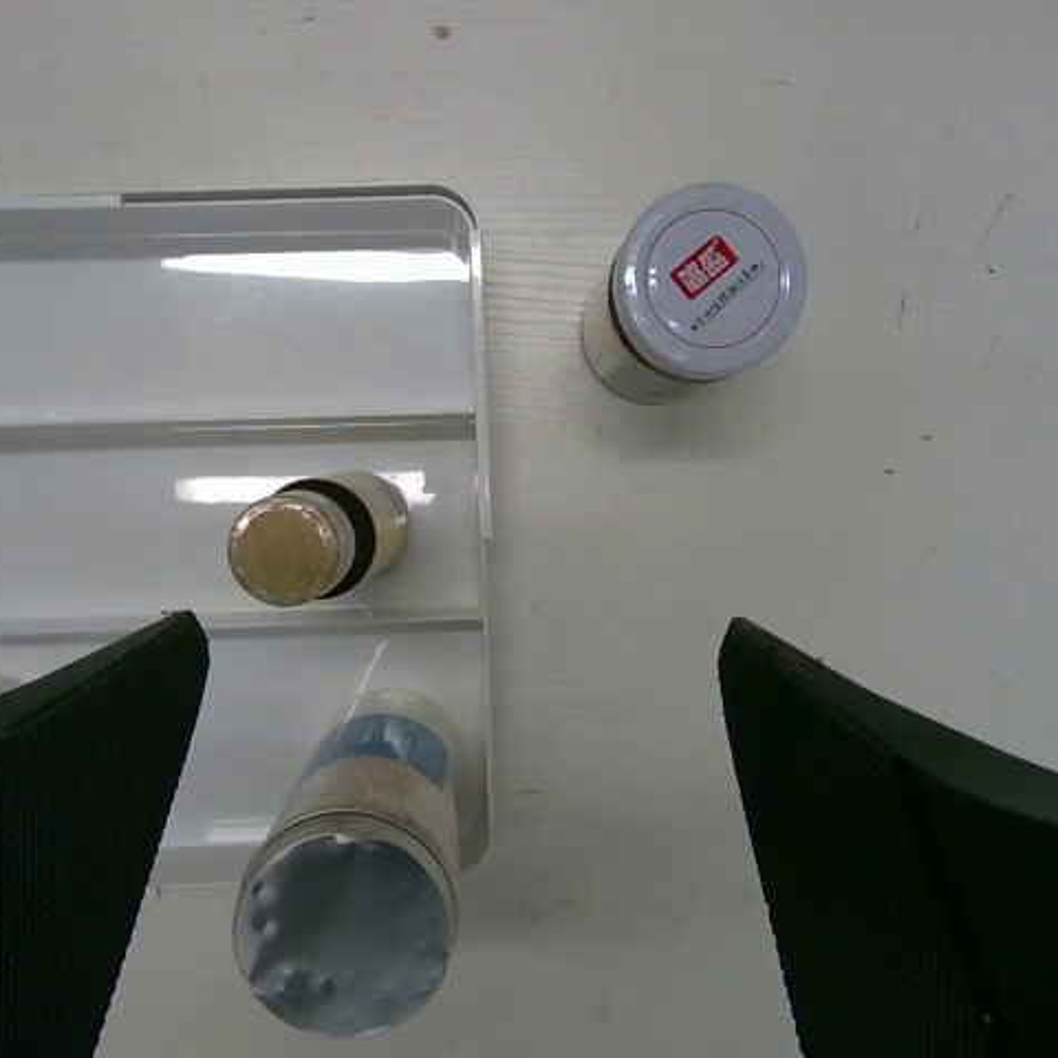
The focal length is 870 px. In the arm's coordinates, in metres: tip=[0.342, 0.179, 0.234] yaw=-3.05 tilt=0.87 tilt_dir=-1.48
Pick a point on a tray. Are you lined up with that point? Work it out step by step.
Tray: at (47, 391)
Going straight down, the gripper lands at: (477, 569)
Error right in the picture ~ -0.179 m
Error up in the picture ~ 0.073 m
Picture right, in the arm's axes = (cos(yaw), sin(yaw)) = (cos(-3.05), sin(-3.05)) = (-0.996, -0.091)
Picture up, in the arm's axes = (-sin(yaw), cos(yaw)) = (0.091, -0.996)
Move = error right * picture right + error up * picture up = -0.179 * (-0.996, -0.091) + 0.073 * (0.091, -0.996) = (0.185, -0.056) m
Target = tip + move = (0.342, 0.179) + (0.185, -0.056) = (0.527, 0.123) m
Distance to move = sqrt(0.185**2 + (-0.056)**2) = 0.193 m
Lined up (within 0.02 m)? 0.193 >= 0.02, so no
